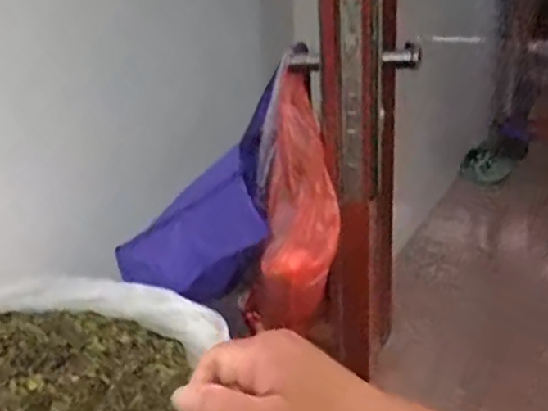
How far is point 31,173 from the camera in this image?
1376 mm

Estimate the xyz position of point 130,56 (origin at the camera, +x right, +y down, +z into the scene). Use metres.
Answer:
(-0.297, -0.310, 1.272)

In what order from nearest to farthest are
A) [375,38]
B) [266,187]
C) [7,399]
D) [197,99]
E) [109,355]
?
1. [7,399]
2. [109,355]
3. [375,38]
4. [266,187]
5. [197,99]

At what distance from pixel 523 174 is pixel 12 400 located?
43.09 inches

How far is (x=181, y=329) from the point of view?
0.503 m

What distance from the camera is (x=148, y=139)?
1351mm

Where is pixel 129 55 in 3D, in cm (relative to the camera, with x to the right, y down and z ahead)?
(-29.8, -31.2, 127.1)

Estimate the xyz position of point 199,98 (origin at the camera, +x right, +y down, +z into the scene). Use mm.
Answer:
(-155, -223, 1274)

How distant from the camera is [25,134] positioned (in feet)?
4.455

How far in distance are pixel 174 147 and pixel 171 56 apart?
0.208 meters

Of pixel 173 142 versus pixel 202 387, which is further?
pixel 173 142

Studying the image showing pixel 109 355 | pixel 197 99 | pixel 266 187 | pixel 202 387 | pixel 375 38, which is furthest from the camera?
pixel 197 99

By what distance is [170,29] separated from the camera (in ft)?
4.017

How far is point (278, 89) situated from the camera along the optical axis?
2.426 feet

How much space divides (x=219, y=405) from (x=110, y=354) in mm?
157

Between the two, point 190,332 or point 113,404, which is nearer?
point 113,404

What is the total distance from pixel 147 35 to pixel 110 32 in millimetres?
81

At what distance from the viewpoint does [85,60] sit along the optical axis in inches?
51.16

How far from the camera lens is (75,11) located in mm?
1269

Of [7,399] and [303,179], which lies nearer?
[7,399]

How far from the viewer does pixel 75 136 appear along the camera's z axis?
4.480ft

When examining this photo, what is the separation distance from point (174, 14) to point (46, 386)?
92.8 cm

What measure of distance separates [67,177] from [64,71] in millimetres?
244
